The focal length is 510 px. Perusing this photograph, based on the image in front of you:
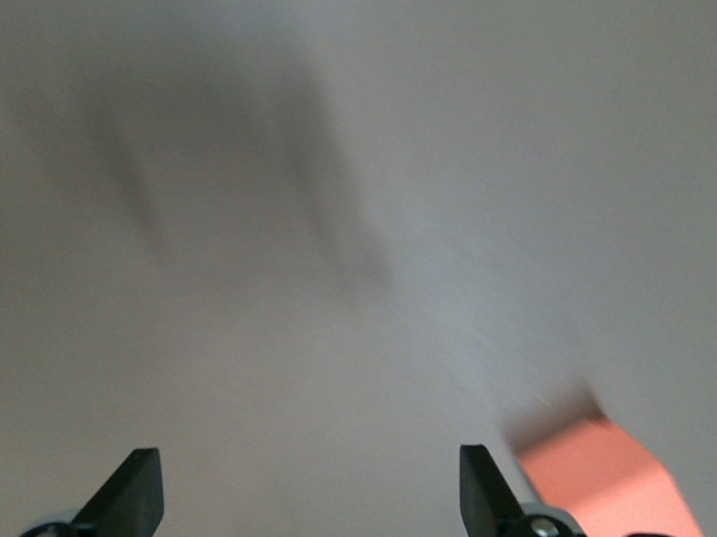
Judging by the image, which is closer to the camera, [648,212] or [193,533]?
[648,212]

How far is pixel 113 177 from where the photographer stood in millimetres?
280

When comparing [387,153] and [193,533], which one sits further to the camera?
[193,533]

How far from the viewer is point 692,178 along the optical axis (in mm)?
296

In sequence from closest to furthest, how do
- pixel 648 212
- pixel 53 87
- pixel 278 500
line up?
pixel 53 87 → pixel 648 212 → pixel 278 500

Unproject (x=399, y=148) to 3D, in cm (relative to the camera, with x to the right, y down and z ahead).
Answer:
(2.3, -6.8, 28.6)

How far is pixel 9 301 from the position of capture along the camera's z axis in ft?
0.961

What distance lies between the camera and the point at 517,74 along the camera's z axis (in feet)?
0.924

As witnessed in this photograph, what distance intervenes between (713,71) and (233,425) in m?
0.346

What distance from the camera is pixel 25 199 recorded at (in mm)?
279

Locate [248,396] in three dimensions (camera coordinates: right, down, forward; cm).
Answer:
(-6.8, 7.8, 30.9)

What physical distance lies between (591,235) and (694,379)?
0.116m

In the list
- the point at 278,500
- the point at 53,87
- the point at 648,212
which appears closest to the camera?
the point at 53,87

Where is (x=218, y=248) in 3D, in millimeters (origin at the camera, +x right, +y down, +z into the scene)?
(-81, -12, 292)

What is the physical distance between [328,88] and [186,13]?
84 mm

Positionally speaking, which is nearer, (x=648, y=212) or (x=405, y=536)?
(x=648, y=212)

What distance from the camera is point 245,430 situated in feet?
1.027

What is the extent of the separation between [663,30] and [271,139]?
0.736 ft

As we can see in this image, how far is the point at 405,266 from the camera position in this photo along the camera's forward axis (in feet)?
0.979

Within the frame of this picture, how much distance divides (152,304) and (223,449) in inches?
3.99

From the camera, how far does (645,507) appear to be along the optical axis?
0.891 feet

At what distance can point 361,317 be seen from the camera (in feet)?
0.994

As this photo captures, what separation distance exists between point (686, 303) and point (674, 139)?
9.8 centimetres
